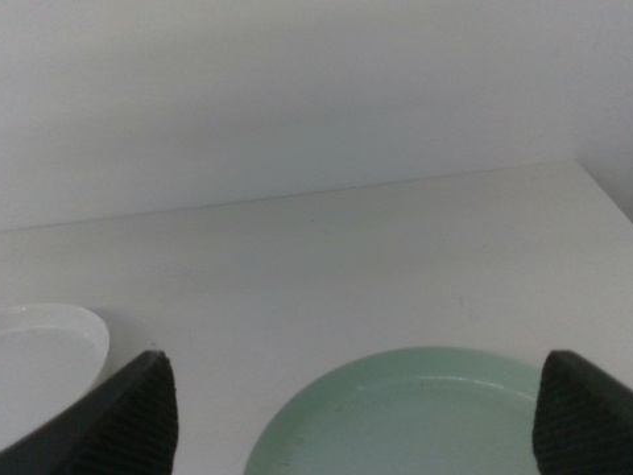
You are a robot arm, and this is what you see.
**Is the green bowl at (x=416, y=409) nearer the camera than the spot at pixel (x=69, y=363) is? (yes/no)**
yes

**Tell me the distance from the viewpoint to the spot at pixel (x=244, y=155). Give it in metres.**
The depth is 0.627m.

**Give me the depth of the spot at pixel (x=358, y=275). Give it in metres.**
The spot at pixel (x=358, y=275) sits about 0.486m away.

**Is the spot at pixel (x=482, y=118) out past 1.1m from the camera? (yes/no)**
no

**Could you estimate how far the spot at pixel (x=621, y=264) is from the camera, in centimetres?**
Roughly 44.5cm from the viewpoint.

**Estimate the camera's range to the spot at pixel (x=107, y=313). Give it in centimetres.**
48.8cm.

